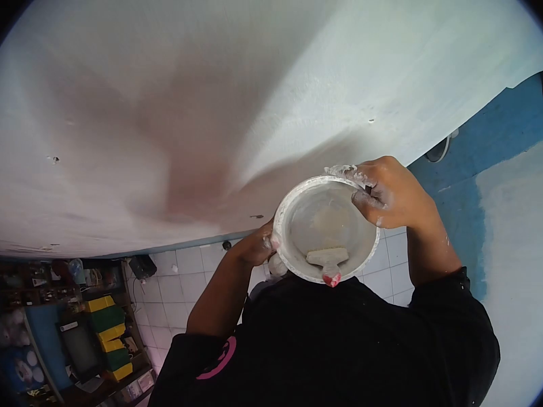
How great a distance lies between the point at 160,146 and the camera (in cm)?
20.5

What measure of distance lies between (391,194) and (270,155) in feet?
0.601

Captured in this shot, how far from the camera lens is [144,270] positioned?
177.0 cm

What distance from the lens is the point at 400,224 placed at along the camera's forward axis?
21.2 centimetres

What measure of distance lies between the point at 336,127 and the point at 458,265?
0.303 m

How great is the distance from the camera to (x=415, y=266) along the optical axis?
0.908 ft

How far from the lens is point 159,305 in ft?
6.117

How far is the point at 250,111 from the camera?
0.193m

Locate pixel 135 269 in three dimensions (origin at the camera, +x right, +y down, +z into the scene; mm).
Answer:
(-1424, 667, 1763)

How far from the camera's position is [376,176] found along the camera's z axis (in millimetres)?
207

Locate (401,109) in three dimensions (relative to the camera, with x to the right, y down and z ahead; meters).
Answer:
(0.171, -0.127, 0.218)

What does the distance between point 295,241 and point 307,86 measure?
299 mm

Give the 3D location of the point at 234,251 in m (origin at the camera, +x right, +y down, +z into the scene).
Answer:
(-0.059, 0.076, 0.320)

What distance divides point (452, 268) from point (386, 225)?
17.3 cm

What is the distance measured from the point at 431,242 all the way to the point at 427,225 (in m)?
0.034

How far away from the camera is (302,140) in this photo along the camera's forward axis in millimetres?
283

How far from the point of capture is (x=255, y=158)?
0.314 meters
